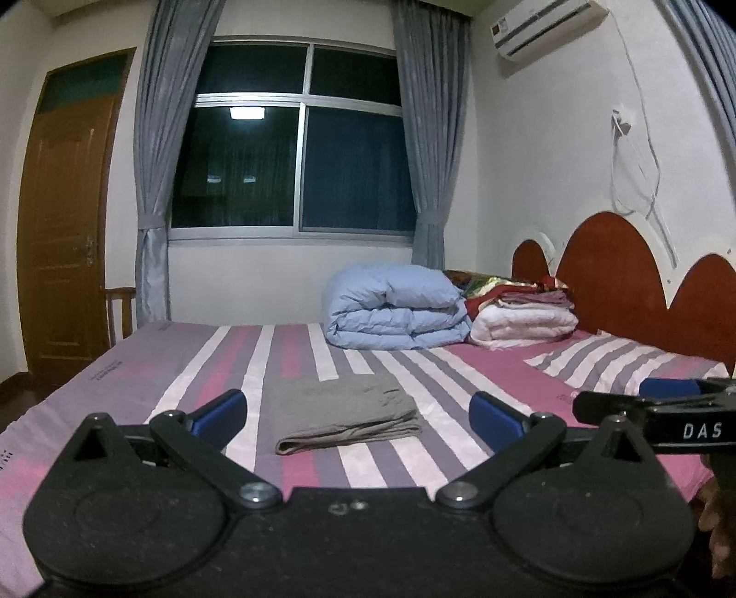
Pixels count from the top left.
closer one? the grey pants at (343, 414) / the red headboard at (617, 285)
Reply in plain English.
The grey pants is closer.
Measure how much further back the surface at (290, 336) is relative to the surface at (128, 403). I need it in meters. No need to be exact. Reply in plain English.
Around 0.67 m deeper.
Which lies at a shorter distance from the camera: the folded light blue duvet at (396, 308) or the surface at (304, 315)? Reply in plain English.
Should be the folded light blue duvet at (396, 308).
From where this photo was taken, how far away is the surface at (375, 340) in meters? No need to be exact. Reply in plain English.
It's roughly 1.18 m from the lens.
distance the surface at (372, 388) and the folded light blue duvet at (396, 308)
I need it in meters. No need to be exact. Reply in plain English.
About 0.54 m apart.
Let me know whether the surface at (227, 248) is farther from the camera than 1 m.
Yes
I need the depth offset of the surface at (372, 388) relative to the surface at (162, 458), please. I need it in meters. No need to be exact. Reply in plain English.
The surface at (372, 388) sits 0.65 m further back.
